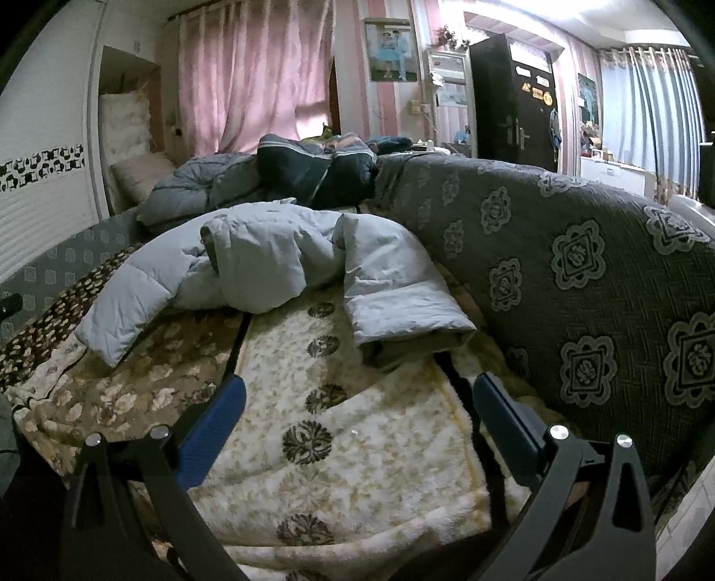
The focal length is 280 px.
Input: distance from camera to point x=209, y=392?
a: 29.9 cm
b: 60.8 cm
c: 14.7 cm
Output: a
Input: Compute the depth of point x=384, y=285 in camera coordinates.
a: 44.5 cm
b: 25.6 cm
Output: a
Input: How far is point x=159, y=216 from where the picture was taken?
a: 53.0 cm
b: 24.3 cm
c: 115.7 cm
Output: c
